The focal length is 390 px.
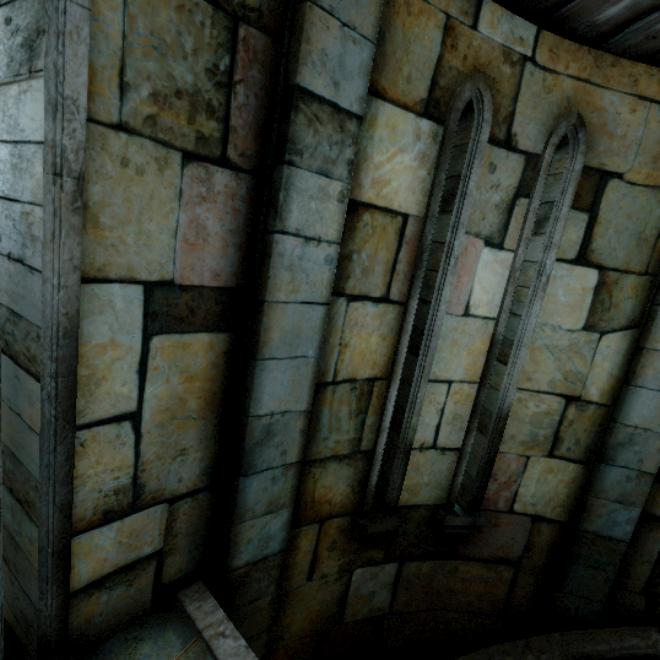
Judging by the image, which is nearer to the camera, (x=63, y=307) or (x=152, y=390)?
(x=63, y=307)

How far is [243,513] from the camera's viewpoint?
2.56m

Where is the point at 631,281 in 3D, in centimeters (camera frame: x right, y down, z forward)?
(261, -42, 335)

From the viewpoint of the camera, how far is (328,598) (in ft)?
11.5

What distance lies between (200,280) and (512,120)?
2563 millimetres

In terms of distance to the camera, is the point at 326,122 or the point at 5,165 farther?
the point at 326,122

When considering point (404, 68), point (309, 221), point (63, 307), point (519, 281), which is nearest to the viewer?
point (63, 307)

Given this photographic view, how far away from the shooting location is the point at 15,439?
1.87m

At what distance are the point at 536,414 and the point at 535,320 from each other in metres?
0.91

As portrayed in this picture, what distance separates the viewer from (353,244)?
8.72ft

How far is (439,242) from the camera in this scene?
10.1ft

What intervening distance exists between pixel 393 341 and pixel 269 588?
6.81 ft

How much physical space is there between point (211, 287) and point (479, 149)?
2155 millimetres

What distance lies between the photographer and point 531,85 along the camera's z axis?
290 centimetres

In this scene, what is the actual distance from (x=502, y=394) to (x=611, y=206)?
71.0 inches

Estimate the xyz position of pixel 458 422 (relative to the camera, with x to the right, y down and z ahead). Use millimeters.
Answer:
(1161, 838, 3507)

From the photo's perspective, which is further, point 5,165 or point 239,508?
point 239,508

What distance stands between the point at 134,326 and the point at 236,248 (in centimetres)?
66

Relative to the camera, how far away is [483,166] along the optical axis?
2.95 m

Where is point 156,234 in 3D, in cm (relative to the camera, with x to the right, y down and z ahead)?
(-80, -44, 185)

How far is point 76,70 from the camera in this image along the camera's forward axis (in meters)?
1.44

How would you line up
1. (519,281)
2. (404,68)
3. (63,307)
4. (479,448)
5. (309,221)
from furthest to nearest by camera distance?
(479,448), (519,281), (404,68), (309,221), (63,307)

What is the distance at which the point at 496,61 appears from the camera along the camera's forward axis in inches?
109
